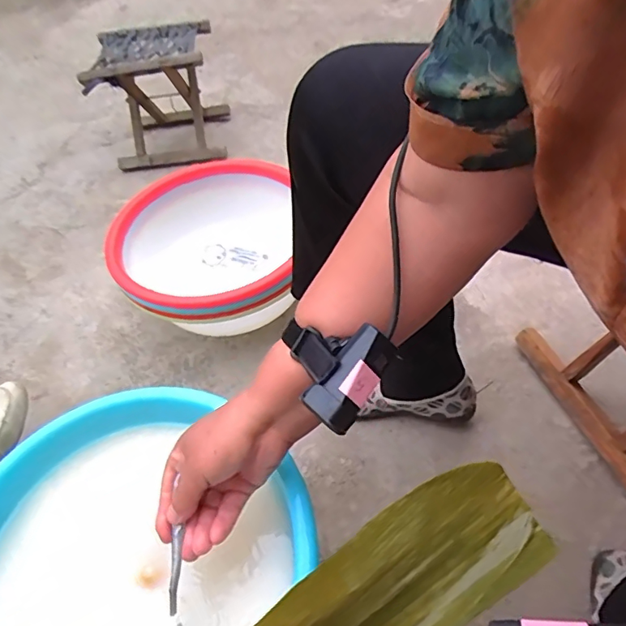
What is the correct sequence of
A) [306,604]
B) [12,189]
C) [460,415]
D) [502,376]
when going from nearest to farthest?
[306,604]
[460,415]
[502,376]
[12,189]

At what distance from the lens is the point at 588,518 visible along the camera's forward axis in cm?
68.0

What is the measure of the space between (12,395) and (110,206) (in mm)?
634

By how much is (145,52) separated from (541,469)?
1302 millimetres

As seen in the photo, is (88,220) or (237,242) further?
(88,220)

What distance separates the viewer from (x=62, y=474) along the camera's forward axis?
0.516 meters

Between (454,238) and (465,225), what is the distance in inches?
0.47

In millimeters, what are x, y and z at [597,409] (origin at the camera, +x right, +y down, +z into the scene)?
(429, 146, 752)

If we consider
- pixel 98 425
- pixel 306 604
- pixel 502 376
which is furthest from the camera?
pixel 502 376

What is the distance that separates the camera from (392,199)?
13.84 inches

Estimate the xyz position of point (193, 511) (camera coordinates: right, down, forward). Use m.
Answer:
(-0.097, 0.162, 0.406)

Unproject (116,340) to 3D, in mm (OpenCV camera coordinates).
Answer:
(-376, 53, 951)

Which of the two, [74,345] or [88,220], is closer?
[74,345]

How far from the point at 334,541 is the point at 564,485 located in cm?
33.8

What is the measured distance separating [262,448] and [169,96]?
4.233ft

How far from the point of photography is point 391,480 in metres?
0.718

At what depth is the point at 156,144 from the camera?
146.7cm

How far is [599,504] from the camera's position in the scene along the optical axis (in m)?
0.691

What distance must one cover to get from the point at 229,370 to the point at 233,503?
1.541ft

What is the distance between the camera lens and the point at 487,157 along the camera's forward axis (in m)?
0.305

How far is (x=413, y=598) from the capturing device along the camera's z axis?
0.307m

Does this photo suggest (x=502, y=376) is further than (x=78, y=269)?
No

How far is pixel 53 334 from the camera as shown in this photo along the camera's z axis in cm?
97.6
